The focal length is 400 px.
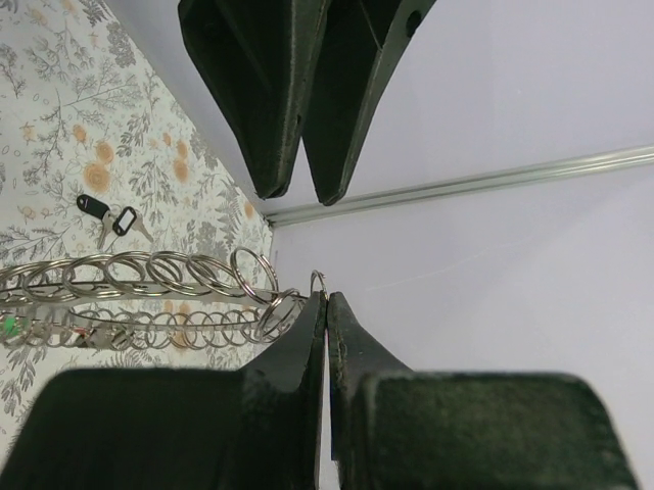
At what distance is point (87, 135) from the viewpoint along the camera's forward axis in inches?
19.67

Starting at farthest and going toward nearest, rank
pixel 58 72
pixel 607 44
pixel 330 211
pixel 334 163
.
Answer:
pixel 330 211
pixel 607 44
pixel 58 72
pixel 334 163

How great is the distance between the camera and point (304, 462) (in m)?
0.064

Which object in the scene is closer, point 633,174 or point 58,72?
point 58,72

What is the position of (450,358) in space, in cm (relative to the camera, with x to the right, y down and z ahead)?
(21.9, 20.1, 73.2)

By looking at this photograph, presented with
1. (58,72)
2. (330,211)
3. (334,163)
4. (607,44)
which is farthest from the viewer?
(330,211)

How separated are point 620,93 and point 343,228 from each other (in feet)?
1.985

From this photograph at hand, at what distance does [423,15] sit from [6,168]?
0.435 meters

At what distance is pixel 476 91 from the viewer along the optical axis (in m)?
0.730

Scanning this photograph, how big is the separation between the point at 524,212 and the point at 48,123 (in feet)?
2.742

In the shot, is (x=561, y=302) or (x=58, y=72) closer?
(x=58, y=72)

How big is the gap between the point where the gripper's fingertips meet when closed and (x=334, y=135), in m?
0.066

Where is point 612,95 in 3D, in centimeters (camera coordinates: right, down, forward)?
(51.7, -28.3, 72.5)

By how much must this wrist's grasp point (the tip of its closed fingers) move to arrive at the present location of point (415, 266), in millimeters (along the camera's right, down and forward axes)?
(182, 19, 709)

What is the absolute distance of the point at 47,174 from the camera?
0.441m

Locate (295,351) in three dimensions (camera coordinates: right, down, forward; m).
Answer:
(-0.008, 0.023, 0.089)

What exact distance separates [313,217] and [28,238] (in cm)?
67.2

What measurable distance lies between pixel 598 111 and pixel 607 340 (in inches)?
16.80

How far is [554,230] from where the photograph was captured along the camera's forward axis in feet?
2.642

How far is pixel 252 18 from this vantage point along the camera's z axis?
5.45 inches

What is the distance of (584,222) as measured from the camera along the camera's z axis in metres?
0.795

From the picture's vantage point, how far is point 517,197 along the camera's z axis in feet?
2.858

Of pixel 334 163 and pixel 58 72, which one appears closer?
pixel 334 163

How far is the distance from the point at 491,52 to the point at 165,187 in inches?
22.97

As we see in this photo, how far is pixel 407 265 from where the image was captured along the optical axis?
865mm

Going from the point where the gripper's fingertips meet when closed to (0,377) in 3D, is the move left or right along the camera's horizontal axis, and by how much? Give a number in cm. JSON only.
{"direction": "left", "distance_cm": 30.6}

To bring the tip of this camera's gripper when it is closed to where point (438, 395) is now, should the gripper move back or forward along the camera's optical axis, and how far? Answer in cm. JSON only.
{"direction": "back", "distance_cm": 11.6}
